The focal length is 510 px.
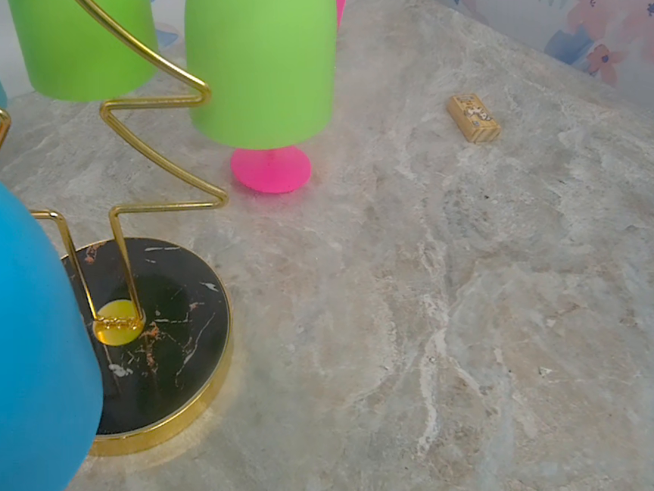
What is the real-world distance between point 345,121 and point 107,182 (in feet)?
0.83

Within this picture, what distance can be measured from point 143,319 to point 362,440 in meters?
0.16

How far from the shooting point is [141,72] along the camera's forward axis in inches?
10.88

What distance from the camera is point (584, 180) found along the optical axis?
52.4 cm

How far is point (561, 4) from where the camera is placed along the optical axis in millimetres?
734

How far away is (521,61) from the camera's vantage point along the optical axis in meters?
0.67

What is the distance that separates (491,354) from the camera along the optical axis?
0.38 m

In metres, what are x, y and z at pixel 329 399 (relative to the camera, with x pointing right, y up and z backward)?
(-0.001, -0.094, -0.337)

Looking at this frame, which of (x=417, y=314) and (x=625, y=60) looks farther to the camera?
(x=625, y=60)

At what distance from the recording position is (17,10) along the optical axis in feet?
0.83

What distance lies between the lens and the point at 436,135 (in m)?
0.55

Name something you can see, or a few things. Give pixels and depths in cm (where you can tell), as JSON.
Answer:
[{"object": "wine glass rack", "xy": [157, 333]}, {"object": "green glass", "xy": [263, 17]}, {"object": "counter", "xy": [551, 370], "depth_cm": 37.7}]

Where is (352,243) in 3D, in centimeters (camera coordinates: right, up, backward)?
(1.7, 0.1, -43.2)

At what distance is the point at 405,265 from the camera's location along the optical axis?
0.42 metres

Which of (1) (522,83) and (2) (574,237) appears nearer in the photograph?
(2) (574,237)

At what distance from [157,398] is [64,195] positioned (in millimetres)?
227

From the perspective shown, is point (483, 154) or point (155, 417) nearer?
point (155, 417)

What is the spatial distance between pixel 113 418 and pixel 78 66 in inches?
7.54
